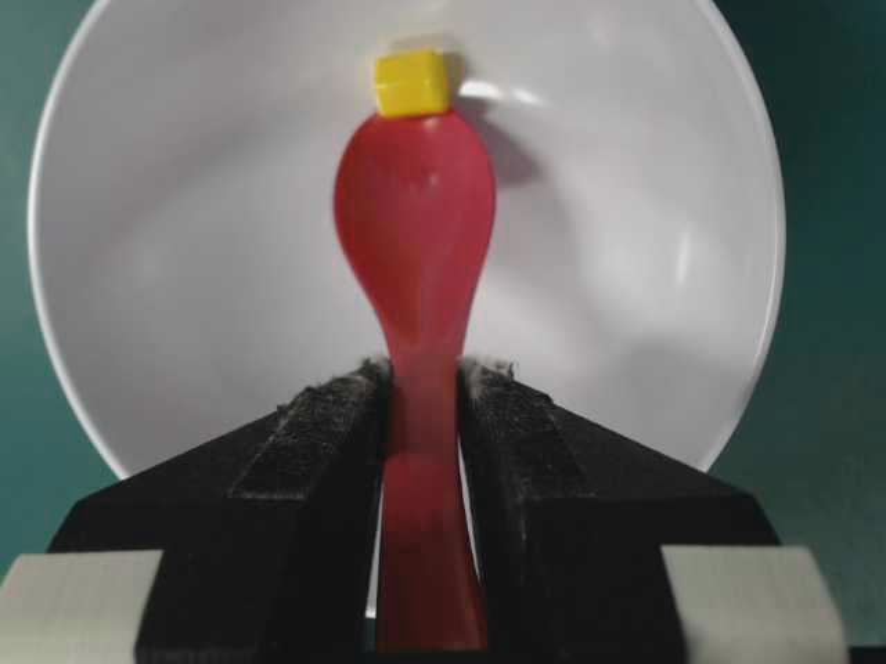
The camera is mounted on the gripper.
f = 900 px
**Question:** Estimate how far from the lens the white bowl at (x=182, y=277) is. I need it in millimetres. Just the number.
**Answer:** 211

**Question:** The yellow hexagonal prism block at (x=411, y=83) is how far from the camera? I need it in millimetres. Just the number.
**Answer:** 189

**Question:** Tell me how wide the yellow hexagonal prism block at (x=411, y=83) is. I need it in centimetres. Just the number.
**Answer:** 1.5

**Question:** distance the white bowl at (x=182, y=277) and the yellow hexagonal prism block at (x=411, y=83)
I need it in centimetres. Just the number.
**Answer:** 7.1

